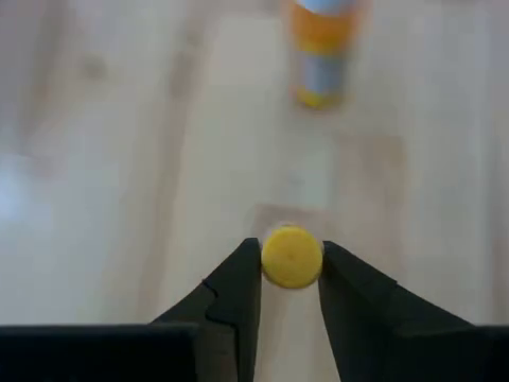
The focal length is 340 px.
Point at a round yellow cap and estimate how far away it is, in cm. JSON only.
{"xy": [291, 249], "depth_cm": 9.0}
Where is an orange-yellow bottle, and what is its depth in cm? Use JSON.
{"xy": [326, 19], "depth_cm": 13.5}
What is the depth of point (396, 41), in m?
0.212
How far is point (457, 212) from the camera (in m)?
0.188
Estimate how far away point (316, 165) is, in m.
0.204
